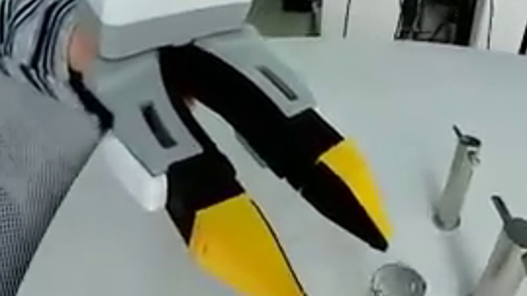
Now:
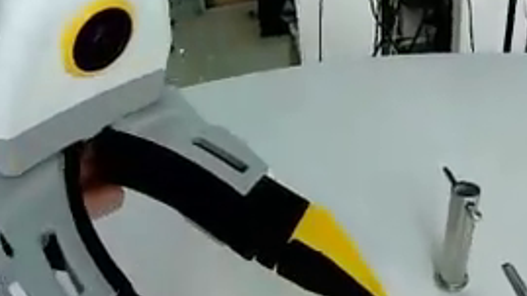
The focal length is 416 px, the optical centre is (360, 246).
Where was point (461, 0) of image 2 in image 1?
[484, 3]
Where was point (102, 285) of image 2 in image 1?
[191, 142]
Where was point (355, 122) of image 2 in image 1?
[376, 91]
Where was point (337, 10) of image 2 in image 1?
out of view
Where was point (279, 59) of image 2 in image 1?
[299, 33]
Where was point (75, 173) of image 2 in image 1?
[170, 68]
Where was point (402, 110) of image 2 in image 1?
[419, 87]
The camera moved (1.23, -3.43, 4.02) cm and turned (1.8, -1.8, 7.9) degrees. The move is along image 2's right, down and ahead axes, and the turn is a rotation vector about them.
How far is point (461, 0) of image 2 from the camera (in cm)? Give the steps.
Same point in image 1: (484, 3)
Lens distortion: too large to triangulate
Depth by eye ~ 168.4 cm
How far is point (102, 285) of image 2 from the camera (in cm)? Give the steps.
Same point in image 1: (191, 142)
Lens distortion: too large to triangulate
Depth by eye ~ 10.5 cm
